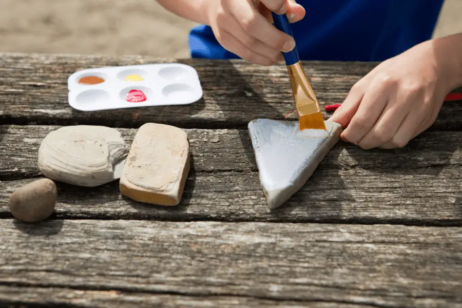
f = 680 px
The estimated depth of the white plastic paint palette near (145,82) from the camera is 70.4 cm.
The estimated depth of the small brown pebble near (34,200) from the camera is 55.0 cm.
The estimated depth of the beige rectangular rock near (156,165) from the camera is 58.6 cm.
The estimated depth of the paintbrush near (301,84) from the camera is 63.1 cm.
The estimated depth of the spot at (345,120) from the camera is 65.2 cm.
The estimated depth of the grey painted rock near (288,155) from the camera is 60.2 cm.
